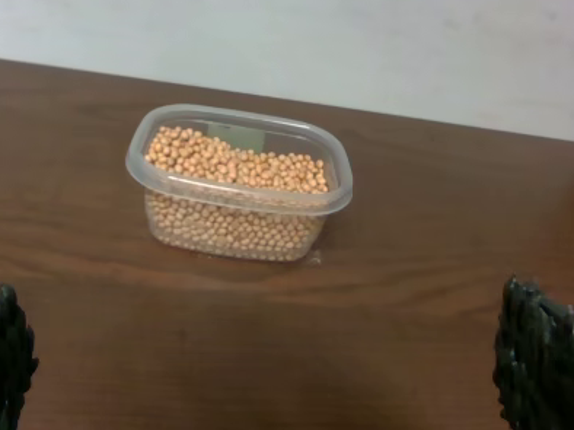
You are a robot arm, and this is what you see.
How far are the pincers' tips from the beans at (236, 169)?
26.0 centimeters.
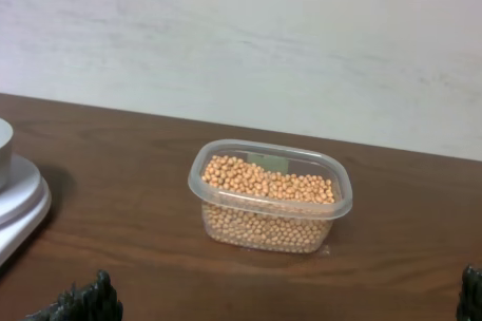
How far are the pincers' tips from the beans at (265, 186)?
25.9 centimeters.
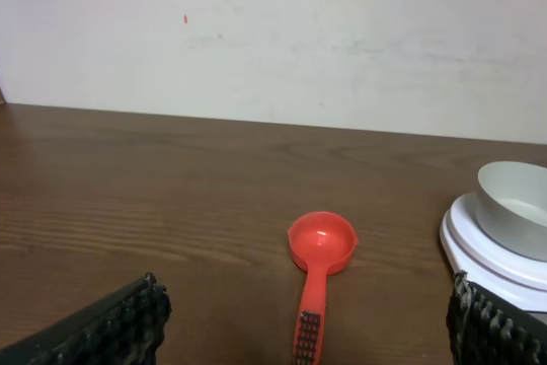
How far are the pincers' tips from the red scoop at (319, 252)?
23.4 centimeters.
